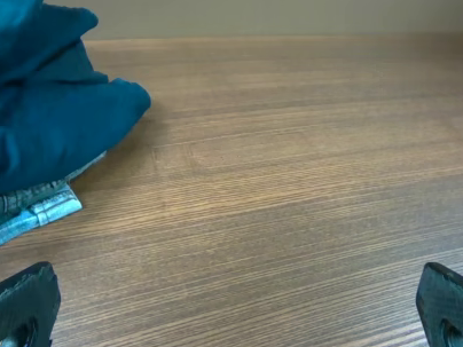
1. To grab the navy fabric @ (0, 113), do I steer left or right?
Left.
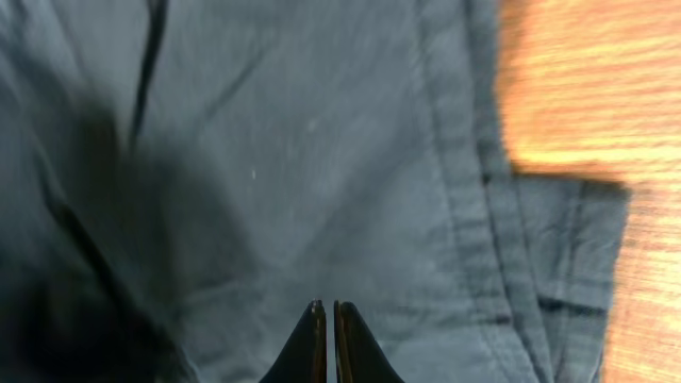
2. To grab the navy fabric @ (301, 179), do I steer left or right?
Left.
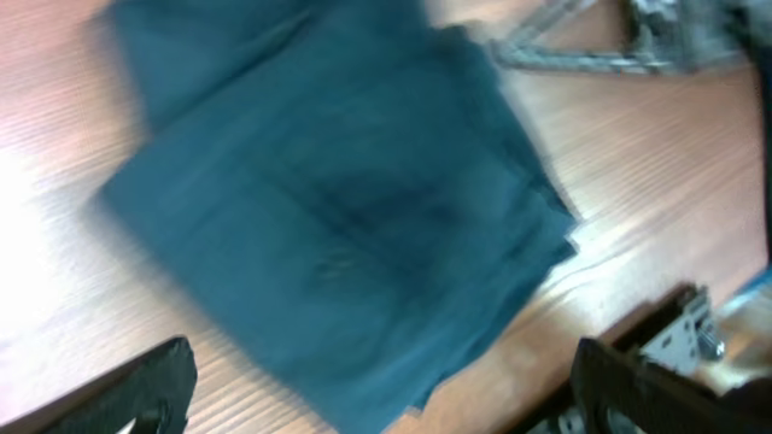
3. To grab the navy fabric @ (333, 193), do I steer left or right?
Left.
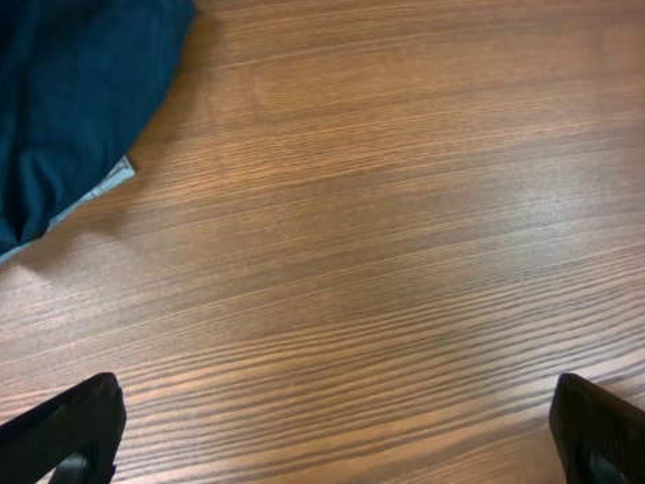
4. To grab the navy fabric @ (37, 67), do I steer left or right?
Left.
